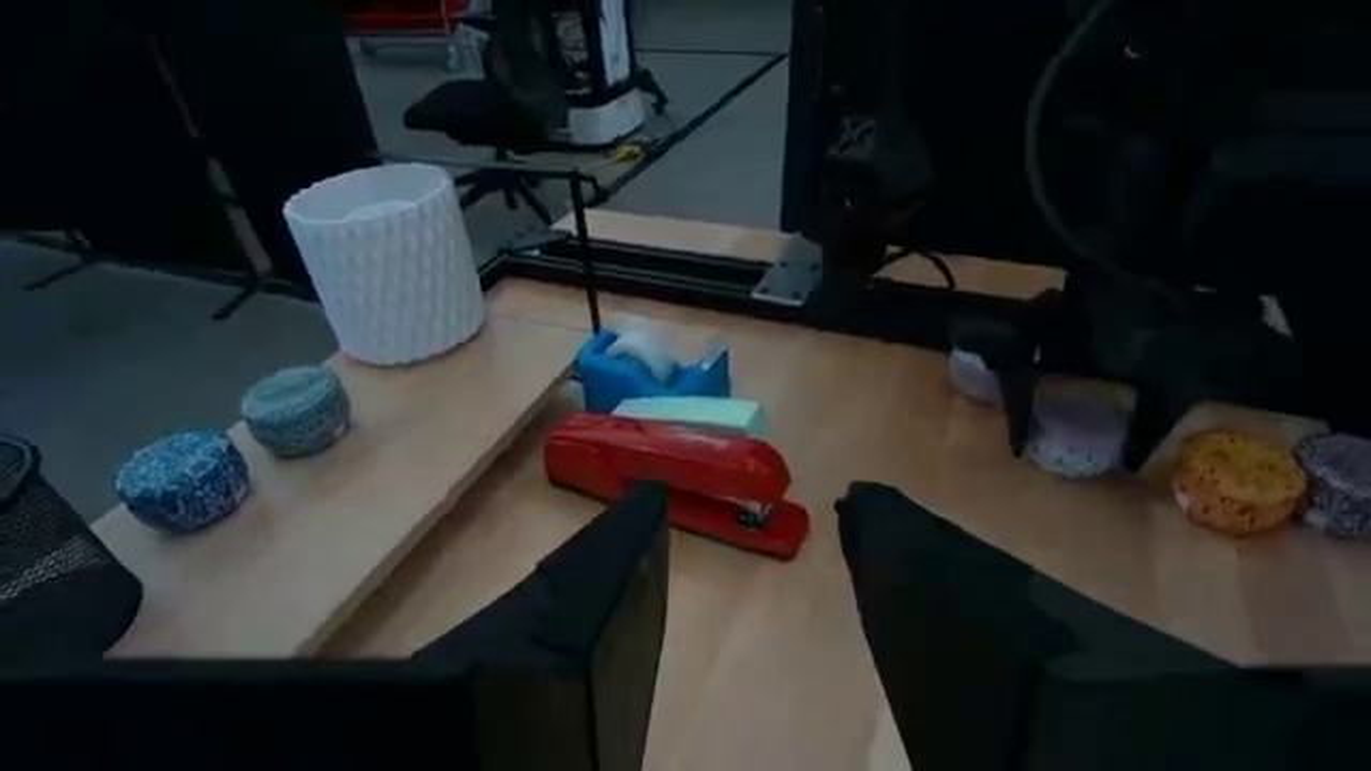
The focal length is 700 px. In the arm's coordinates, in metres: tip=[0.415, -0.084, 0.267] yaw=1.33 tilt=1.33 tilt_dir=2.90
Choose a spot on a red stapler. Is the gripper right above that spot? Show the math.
Red stapler: at (725, 474)
Going straight down, the gripper lands: below the image
Error right in the image ≈ 0.010 m
Error up in the image ≈ 0.236 m
Image right, in the arm's axes = (cos(yaw), sin(yaw)) = (cos(1.33), sin(1.33)) = (0.238, 0.971)
Image up, in the arm's axes = (-sin(yaw), cos(yaw)) = (-0.971, 0.238)
Move = error right · image right + error up · image up = 0.010 · (0.238, 0.971) + 0.236 · (-0.971, 0.238) = (-0.227, 0.066) m
Target = tip + move = (0.415, -0.084) + (-0.227, 0.066) = (0.188, -0.018) m
Distance to move = √((-0.227)² + 0.066²) = 0.236 m
Lined up (within 0.02 m)? 0.236 ≥ 0.02, so no
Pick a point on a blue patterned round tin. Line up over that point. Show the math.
Blue patterned round tin: at (183, 478)
Going straight down, the gripper lands: below the image
Error right in the image ≈ -0.309 m
Error up in the image ≈ 0.225 m
Image right, in the arm's axes = (cos(yaw), sin(yaw)) = (cos(1.33), sin(1.33)) = (0.238, 0.971)
Image up, in the arm's axes = (-sin(yaw), cos(yaw)) = (-0.971, 0.238)
Move = error right · image right + error up · image up = -0.309 · (0.238, 0.971) + 0.225 · (-0.971, 0.238) = (-0.292, -0.246) m
Target = tip + move = (0.415, -0.084) + (-0.292, -0.246) = (0.123, -0.330) m
Distance to move = √((-0.292)² + (-0.246)²) = 0.382 m
Lined up already (within 0.02 m)? 0.382 ≥ 0.02, so no
